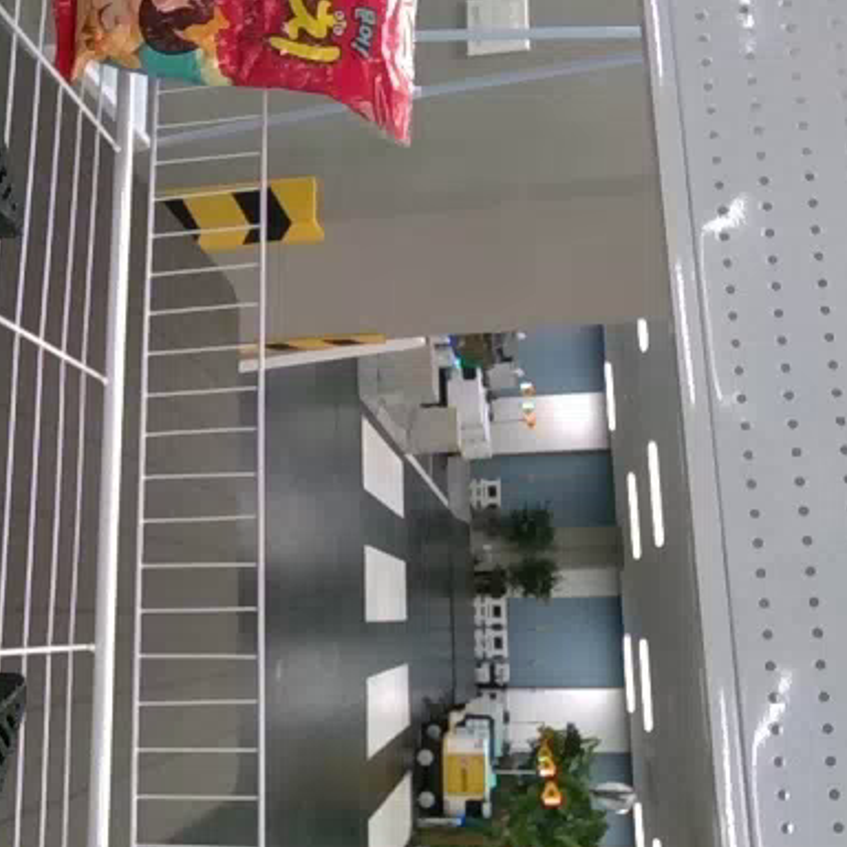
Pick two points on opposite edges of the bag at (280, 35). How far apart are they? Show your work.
Actual size ≈ 22.2 cm
Edges: (56, 35), (415, 35)
Apparent size = 415 - 56 = 359 px
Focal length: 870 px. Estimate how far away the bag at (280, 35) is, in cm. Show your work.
Depth = focal length × actual size / apparent size = 870 × 22.2 / 359 = 53.8 cm
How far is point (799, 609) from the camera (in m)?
0.456
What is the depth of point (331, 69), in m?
0.526
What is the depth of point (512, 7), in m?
1.676
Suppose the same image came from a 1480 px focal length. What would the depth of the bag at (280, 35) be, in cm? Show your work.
Depth = focal length × actual size / apparent size = 1480 × 22.2 / 359 = 91.5 cm
